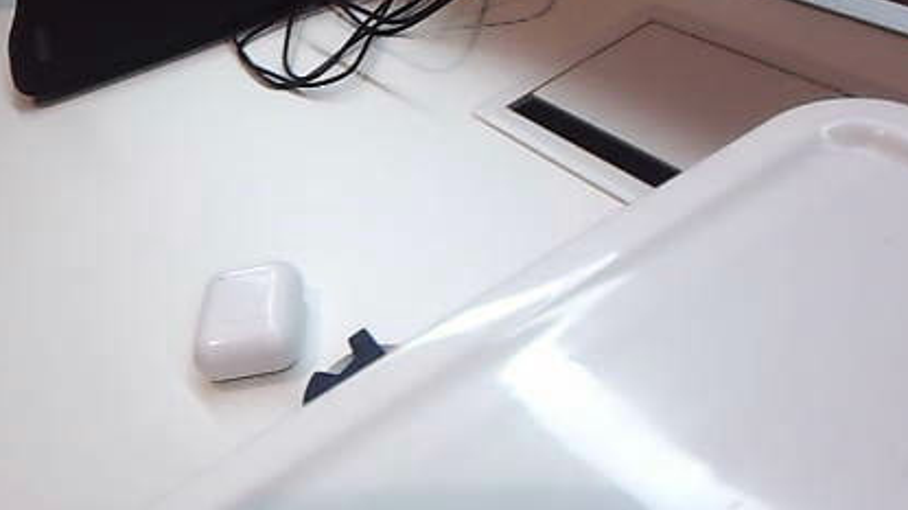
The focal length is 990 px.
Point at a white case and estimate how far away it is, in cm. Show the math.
Location: (250, 320)
Edge pixels: (198, 329), (307, 315)
Size in the image = √((307 − 198)² + (329 − 315)²) = 110 px
Real size ≈ 4.4 cm
Distance from the camera = focal length × real size / size in the image = 990 × 4.4 / 110 = 39.6 cm
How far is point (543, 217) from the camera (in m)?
0.43
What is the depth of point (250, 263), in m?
0.46
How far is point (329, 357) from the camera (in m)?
0.40
